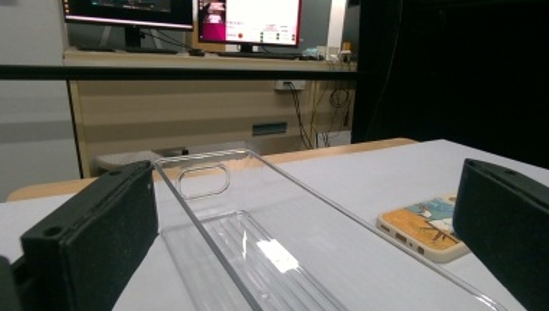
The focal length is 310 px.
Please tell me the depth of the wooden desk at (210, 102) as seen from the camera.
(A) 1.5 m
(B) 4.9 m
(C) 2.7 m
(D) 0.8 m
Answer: A
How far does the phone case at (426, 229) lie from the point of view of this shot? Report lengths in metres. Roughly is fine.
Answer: 0.3 m
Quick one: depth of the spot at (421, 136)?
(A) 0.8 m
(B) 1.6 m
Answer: B
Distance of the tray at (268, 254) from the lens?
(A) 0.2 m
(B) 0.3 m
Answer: B
